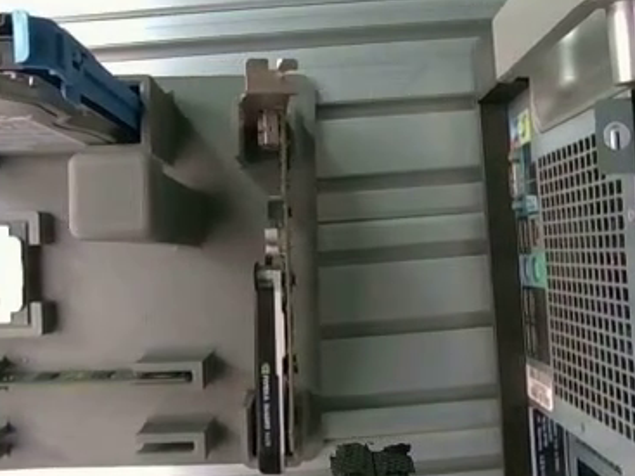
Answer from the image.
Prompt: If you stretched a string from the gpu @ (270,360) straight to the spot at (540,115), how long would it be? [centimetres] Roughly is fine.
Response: 16

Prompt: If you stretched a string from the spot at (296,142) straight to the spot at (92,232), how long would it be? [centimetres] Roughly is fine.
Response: 14

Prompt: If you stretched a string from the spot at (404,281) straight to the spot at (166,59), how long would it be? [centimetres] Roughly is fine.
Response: 18

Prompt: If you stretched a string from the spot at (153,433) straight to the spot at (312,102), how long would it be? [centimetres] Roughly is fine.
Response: 19

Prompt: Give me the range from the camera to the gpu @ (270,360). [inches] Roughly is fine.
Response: 11

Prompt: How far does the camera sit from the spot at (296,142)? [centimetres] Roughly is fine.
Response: 34

